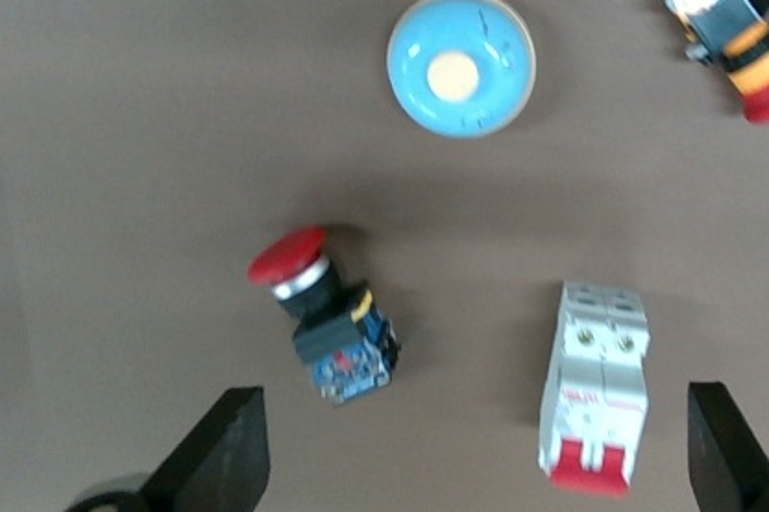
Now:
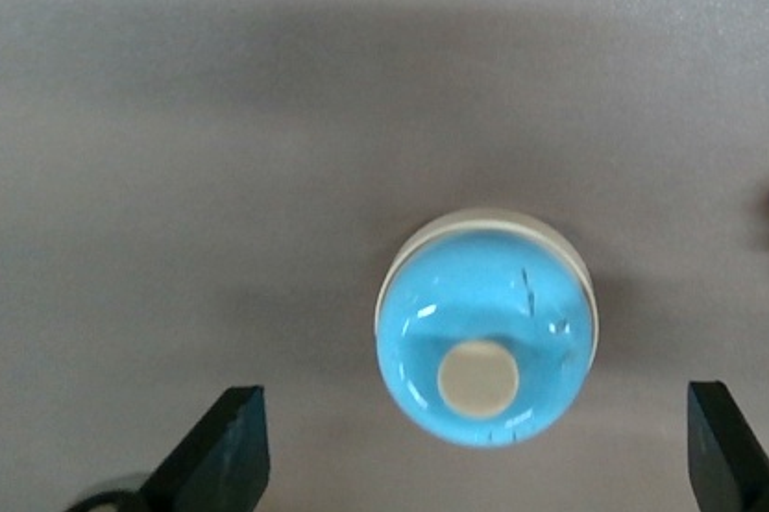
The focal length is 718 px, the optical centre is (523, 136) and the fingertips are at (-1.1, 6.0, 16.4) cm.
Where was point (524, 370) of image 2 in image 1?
[483, 70]
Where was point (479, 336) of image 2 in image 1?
[454, 51]
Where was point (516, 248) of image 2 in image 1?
[476, 2]
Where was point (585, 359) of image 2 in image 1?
[525, 76]
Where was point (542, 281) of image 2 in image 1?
[494, 20]
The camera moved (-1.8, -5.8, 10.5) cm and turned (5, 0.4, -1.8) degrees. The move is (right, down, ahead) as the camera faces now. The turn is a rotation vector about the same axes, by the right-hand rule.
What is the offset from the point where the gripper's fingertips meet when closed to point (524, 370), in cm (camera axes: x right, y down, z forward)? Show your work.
Match in image 1: (483, 70)
Lens distortion: small
Without the rotation = (483, 70) rotated by (-5, -0.4, 1.8) degrees = (479, 132)
Parallax in y = 132 − 370 = -238 px
Pixels from centre = 132 − 136 = -4 px
Depth = (focal length × move down − pixels from centre × move ahead) / parallax = (718 × (-5.8) − (-4) × 10.5) / (-238) = (-4164.4 − (-42)) / (-238) = -4122.4 / (-238) = 17.3 cm
Right of the camera = (x − centre x) × depth / focal length = (524 − 523) × 17.3 / 718 = 0.0 cm
Down from the camera = (y − centre y) × depth / focal length = (370 − 136) × 17.3 / 718 = 5.6 cm
Offset = (right, down, depth) − fingertips = (0.0, 5.6, 17.3) − (-1.1, 6.0, 16.4) = (1.1, -0.4, 0.9) cm
Would the fingertips close on that exact spot? maybe
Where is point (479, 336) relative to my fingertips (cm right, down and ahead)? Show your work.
Match in image 1: (454, 51)
Lens distortion: small
Without the rotation = (454, 51) rotated by (-5, -0.4, 1.8) degrees = (451, 112)
Parallax in y = 112 − 336 = -224 px
Pixels from centre = 112 − 136 = -24 px
Depth = (focal length × move down − pixels from centre × move ahead) / parallax = (718 × (-5.8) − (-24) × 10.5) / (-224) = (-4164.4 − (-252)) / (-224) = -3912.4 / (-224) = 17.5 cm
Right of the camera = (x − centre x) × depth / focal length = (479 − 523) × 17.5 / 718 = -1.1 cm
Down from the camera = (y − centre y) × depth / focal length = (336 − 136) × 17.5 / 718 = 4.9 cm
Offset = (right, down, depth) − fingertips = (-1.1, 4.9, 17.5) − (-1.1, 6.0, 16.4) = (0.0, -1.1, 1.1) cm
Would the fingertips close on that exact spot? maybe
